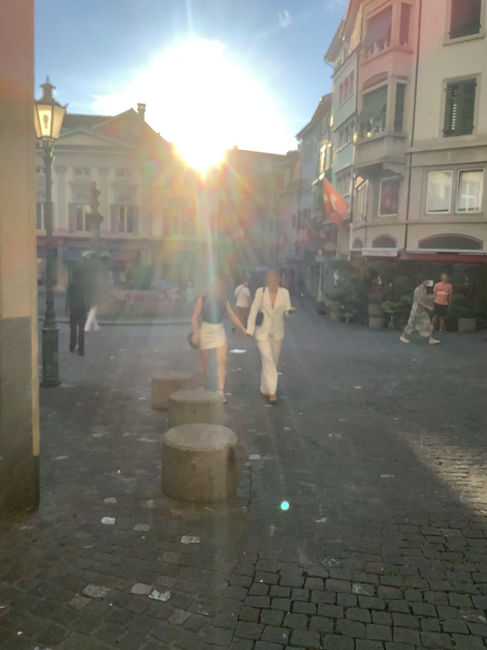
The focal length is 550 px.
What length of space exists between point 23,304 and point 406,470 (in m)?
2.91

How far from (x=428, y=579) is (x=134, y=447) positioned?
8.27ft

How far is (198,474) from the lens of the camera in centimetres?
338

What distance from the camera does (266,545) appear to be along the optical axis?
285 cm

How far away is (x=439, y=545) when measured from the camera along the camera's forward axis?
9.46 feet

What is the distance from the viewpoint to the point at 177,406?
482 centimetres

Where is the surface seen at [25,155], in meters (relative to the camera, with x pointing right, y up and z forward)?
(-1.15, 0.86, 2.89)

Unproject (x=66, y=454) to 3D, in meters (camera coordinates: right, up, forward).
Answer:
(-1.32, -1.02, 4.07)

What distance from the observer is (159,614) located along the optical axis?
2207mm

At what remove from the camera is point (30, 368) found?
298cm

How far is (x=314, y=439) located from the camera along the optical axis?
487cm

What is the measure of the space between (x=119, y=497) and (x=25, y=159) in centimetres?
202

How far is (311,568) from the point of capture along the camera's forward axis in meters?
2.63

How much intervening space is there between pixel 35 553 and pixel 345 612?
1.47 meters

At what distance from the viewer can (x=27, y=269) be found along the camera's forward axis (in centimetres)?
295

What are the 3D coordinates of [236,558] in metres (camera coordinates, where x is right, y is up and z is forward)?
(-0.03, -1.19, 2.70)

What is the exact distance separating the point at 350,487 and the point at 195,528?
1.21 metres

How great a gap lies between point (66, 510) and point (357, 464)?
2.17 m
